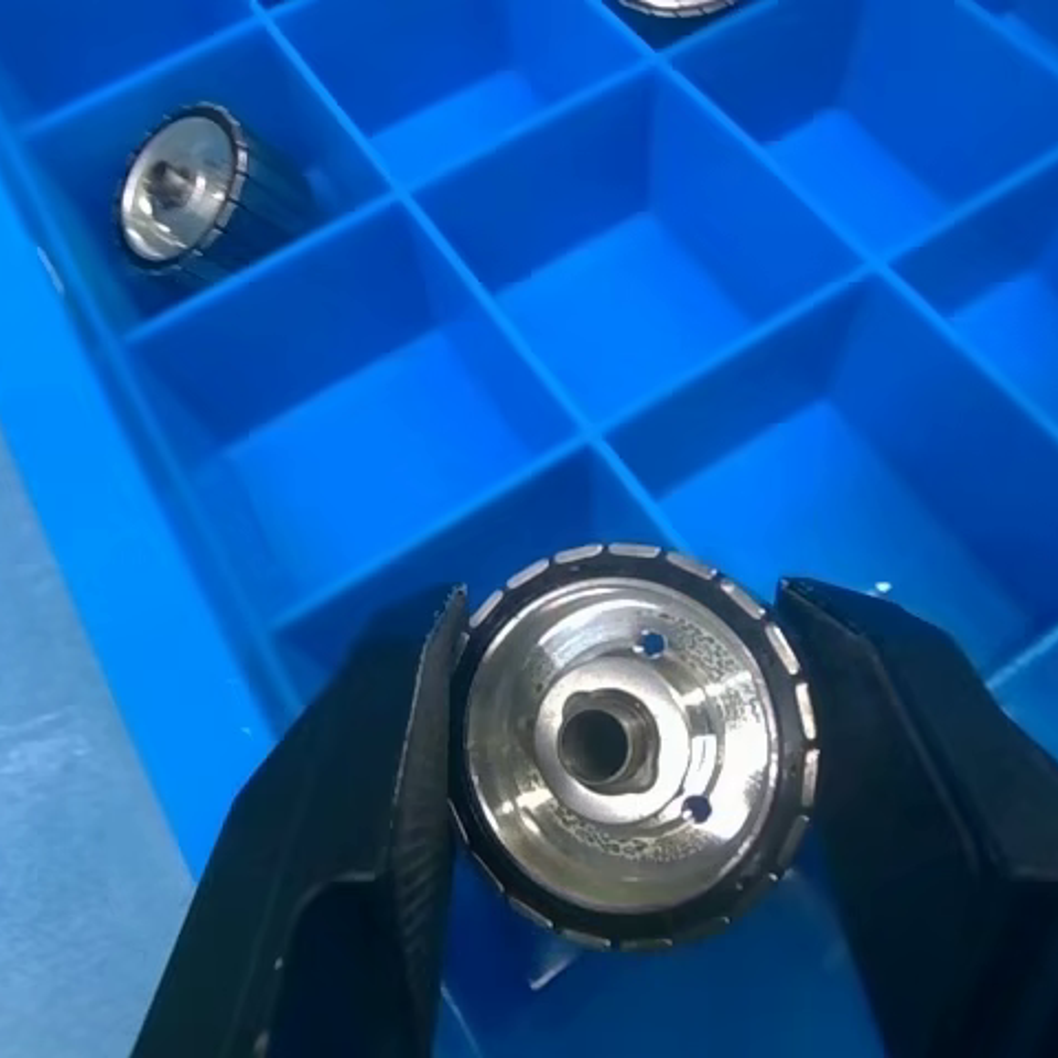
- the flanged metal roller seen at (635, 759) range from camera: 8.7 cm.
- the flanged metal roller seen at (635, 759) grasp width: 3.7 cm.
